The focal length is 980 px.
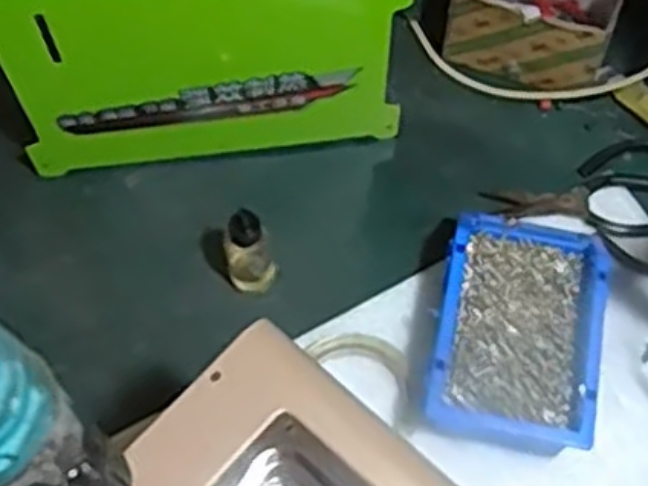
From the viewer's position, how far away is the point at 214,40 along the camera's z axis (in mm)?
816

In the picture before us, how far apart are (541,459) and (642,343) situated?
0.123m

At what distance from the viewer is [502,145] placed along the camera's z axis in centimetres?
85.0

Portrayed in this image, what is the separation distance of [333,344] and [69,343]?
199mm

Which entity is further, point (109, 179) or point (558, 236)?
point (109, 179)

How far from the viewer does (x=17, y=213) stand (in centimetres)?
81.2

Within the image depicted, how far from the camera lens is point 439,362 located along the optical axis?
0.666m

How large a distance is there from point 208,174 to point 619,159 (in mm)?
353

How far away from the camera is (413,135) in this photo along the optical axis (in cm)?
85.0

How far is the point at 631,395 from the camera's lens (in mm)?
734

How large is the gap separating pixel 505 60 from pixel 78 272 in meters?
0.402

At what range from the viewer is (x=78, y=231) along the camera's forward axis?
812 millimetres

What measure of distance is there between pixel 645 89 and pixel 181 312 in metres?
0.445

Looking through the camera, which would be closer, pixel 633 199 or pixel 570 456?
pixel 570 456

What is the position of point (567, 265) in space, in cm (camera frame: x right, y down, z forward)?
(18.5, 1.7, 73.1)

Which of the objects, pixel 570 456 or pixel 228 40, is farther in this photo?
pixel 228 40

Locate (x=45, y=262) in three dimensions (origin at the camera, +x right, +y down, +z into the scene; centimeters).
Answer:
(-22.0, 1.4, 79.4)

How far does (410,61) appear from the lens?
2.893 ft

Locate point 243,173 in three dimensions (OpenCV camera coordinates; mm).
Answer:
(-67, -59, 825)

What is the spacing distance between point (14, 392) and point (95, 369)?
18.18 inches

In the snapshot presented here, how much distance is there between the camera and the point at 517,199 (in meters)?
0.802
